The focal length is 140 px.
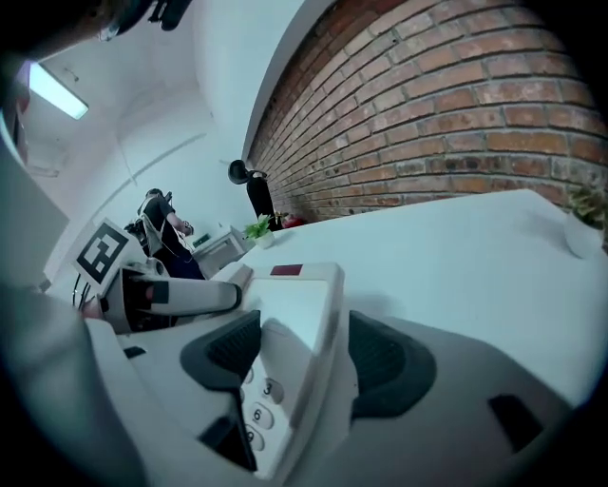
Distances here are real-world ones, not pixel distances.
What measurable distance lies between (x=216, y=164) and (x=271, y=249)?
2.004 metres

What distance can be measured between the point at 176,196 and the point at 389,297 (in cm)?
236.7

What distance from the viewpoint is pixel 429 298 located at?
11.0 cm

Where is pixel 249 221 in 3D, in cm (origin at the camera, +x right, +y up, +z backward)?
(-78.8, 30.6, -200.9)

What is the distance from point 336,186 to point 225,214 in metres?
1.691

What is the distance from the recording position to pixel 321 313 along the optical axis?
0.282 ft

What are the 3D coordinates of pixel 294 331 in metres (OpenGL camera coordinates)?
(-0.005, -0.058, -0.085)

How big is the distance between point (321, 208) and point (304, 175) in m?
0.258

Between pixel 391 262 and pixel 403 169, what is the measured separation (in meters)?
0.419

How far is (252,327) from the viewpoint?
8.0 cm

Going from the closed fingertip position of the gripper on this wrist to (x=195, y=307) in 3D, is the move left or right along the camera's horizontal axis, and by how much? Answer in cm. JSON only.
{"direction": "left", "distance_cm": 7.9}

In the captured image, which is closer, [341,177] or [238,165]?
[341,177]

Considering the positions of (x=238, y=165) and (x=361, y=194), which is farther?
(x=238, y=165)

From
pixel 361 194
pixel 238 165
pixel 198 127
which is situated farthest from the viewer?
pixel 198 127

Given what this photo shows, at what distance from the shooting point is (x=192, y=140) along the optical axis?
1.439m

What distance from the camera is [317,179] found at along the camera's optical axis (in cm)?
83.3

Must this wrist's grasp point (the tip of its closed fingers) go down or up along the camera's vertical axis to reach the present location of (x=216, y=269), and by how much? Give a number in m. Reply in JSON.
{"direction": "down", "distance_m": 0.283}

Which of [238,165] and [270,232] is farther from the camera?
[238,165]

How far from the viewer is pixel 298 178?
100.3cm

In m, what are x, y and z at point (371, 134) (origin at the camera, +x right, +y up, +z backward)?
(0.245, 0.384, -0.414)

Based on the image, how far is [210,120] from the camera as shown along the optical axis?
1.469 metres

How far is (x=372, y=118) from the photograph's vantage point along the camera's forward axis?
37.1 cm

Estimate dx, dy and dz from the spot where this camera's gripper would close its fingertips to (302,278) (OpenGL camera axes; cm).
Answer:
(0.6, 2.5, -0.2)

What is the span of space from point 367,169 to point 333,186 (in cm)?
24.9

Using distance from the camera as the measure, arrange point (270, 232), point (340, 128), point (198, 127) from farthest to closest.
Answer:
1. point (198, 127)
2. point (340, 128)
3. point (270, 232)

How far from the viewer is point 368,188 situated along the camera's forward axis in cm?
57.6

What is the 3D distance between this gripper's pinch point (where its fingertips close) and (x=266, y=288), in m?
0.035
